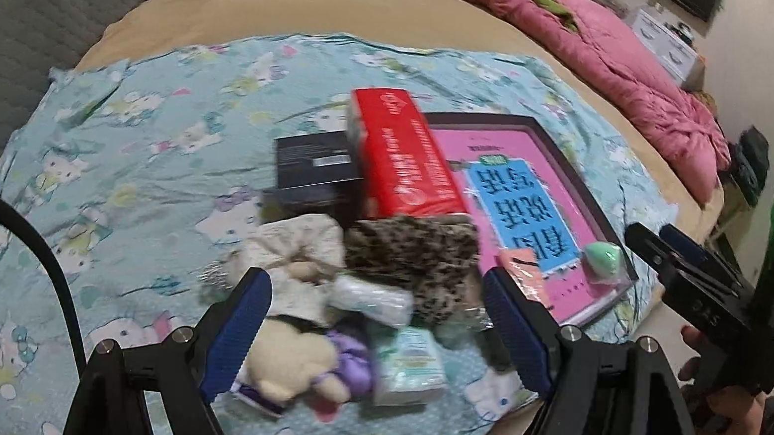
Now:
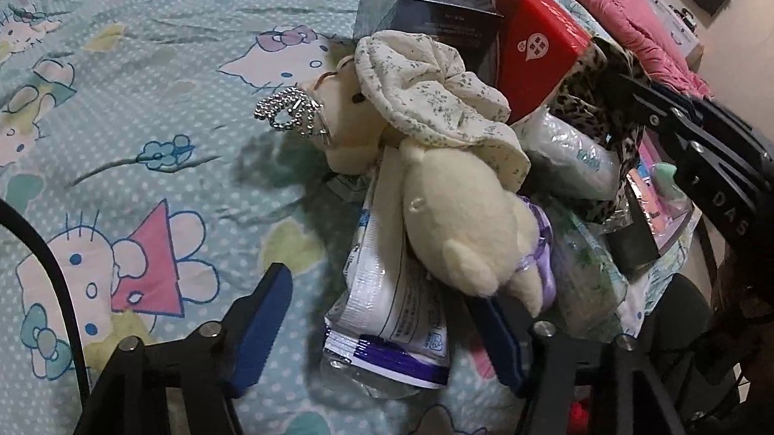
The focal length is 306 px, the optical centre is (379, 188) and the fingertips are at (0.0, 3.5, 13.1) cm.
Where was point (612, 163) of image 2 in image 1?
[403, 304]
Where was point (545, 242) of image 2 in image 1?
[350, 357]
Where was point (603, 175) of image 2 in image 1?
[389, 314]
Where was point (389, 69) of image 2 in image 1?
[252, 261]
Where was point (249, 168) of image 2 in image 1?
[205, 296]
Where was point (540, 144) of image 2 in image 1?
[335, 298]
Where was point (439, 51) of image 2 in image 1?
[289, 240]
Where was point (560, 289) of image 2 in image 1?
[375, 380]
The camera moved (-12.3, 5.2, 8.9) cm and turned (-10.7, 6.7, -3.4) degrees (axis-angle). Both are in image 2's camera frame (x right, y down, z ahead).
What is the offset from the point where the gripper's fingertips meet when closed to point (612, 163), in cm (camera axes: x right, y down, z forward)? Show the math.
In image 1: (403, 304)
Lens distortion: too large to triangulate
Estimated depth ~ 11.4 cm
Right of the camera ~ 11.1 cm
Down from the camera ~ -1.2 cm
Offset = (right, down, depth) - fingertips = (11.1, -1.2, 11.4) - (0.0, 3.5, 13.1) = (11.1, -4.7, -1.7) cm
Between the fingers? no
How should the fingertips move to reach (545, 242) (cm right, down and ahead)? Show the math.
In image 1: (350, 357)
Lens distortion: too large to triangulate
Estimated depth ~ 11.3 cm
Right of the camera ~ 7.0 cm
Down from the camera ~ 2.3 cm
Offset = (right, down, depth) - fingertips = (7.0, 2.3, 11.3) - (0.0, 3.5, 13.1) = (7.0, -1.2, -1.8) cm
Between the fingers? no
